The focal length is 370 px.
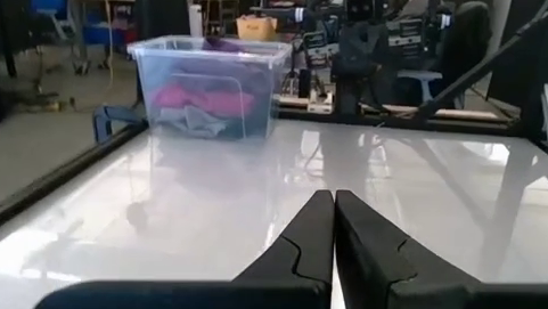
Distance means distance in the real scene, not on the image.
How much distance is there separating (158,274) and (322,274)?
315 mm

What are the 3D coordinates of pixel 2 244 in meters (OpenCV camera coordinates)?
(-0.264, 0.088, 0.381)

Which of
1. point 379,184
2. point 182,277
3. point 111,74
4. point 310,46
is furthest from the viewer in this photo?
point 111,74

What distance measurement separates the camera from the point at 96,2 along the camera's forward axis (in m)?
4.55

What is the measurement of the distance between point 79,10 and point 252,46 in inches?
190.22

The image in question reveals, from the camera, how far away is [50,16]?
4.43 metres

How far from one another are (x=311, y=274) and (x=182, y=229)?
0.36 meters

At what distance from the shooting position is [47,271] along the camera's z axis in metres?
0.35

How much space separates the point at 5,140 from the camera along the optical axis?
9.284 ft

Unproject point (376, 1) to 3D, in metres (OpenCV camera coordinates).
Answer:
(0.154, -0.229, 0.536)

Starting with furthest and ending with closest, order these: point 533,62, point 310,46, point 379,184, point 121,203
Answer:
point 533,62 > point 310,46 > point 379,184 > point 121,203

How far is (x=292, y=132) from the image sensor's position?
69.1 cm

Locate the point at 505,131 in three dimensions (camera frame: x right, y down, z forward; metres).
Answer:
(0.460, -0.045, 0.695)

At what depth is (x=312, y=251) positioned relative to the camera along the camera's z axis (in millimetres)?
68

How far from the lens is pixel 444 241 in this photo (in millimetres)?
388

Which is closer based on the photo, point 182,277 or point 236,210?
point 182,277

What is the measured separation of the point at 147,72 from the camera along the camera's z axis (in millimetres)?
610

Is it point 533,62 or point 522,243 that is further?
point 533,62

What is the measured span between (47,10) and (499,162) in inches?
200.59

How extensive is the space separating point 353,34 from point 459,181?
269mm

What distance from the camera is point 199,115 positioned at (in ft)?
2.07

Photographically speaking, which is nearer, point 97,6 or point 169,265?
point 169,265

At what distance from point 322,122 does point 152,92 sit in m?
0.33
